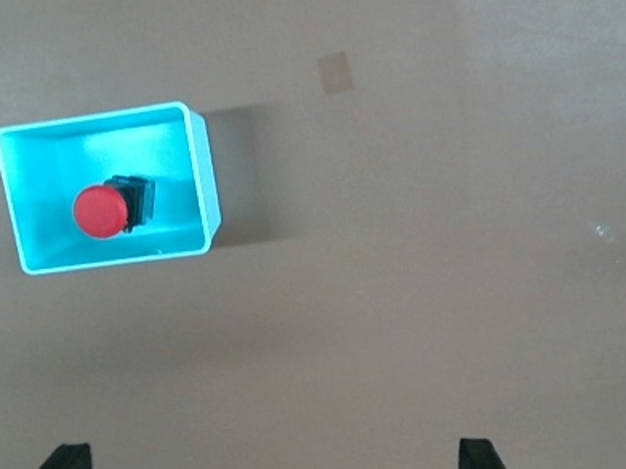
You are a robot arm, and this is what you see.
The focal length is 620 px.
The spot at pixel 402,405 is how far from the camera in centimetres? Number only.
53.2

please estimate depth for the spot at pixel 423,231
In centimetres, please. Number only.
50.3

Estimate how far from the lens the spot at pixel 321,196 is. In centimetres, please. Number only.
50.4

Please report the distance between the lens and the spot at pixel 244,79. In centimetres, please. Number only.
49.1

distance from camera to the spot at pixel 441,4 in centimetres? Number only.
46.9

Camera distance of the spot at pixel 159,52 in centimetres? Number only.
49.2

